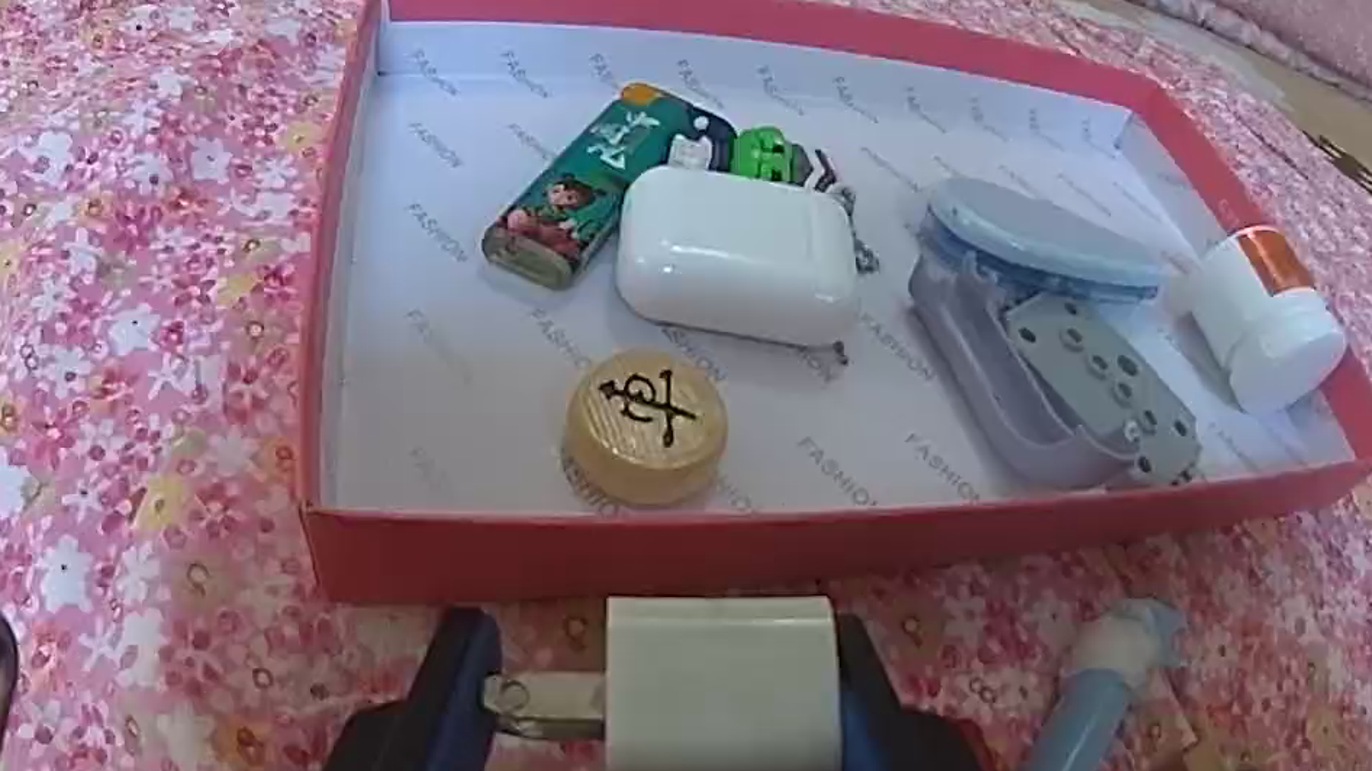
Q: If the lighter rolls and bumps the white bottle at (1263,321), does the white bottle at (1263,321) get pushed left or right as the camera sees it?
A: right
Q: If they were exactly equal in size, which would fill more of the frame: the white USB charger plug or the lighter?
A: the white USB charger plug
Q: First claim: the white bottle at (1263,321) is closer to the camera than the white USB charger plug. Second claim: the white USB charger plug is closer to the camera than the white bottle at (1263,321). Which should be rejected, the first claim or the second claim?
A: the first claim
